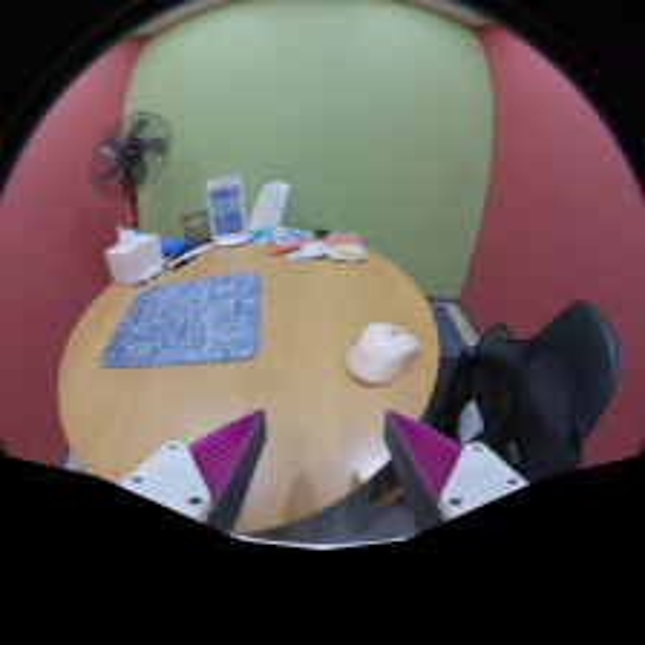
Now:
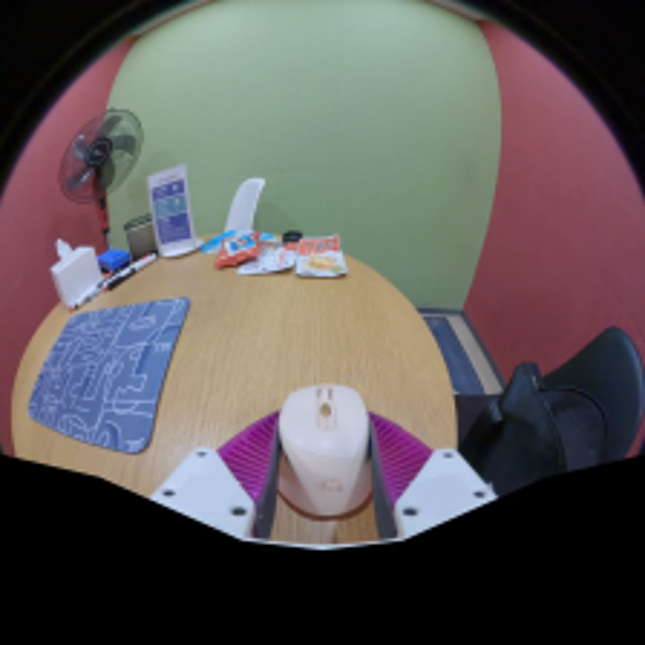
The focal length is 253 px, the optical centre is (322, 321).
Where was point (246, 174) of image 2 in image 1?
[265, 177]
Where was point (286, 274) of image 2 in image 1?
[323, 259]
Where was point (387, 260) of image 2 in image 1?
[390, 254]
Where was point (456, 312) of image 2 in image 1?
[453, 301]
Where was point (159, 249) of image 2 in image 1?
[214, 239]
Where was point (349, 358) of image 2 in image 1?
[373, 305]
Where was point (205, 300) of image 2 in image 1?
[271, 275]
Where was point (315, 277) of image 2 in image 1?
[344, 261]
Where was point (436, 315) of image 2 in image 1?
[435, 303]
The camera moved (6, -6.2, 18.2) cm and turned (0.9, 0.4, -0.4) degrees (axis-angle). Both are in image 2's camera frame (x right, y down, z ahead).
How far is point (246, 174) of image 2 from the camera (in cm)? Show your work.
In image 1: (265, 177)
Lens distortion: too large to triangulate
Depth ≈ 104.4 cm
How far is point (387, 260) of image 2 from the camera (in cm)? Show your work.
In image 1: (390, 254)
Lens distortion: small
Corrected for the turn = (390, 254) rotated by (-0.9, -0.4, 0.4) degrees = (388, 259)
Shift in x = 388 − 387 = 1 px, too small to triangulate
Depth ≈ 135.1 cm
